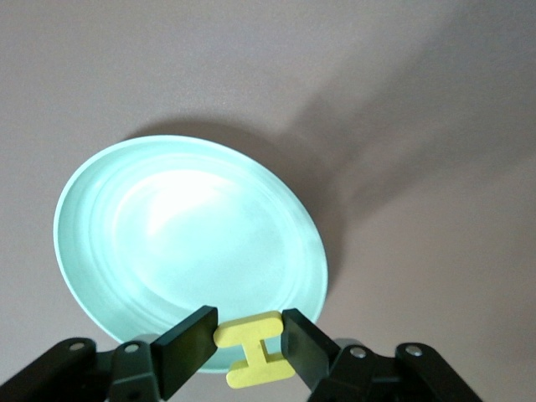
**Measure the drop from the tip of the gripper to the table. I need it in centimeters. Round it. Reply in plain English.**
The tips are 9 centimetres up.

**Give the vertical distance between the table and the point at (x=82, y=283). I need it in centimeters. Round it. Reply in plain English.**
It's 2 centimetres up.

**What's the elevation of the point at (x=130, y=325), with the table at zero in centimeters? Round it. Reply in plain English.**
Its height is 2 centimetres.

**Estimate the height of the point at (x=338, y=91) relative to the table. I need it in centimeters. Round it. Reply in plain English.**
It's 0 centimetres up.

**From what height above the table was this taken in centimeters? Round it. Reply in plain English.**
It's 21 centimetres up.

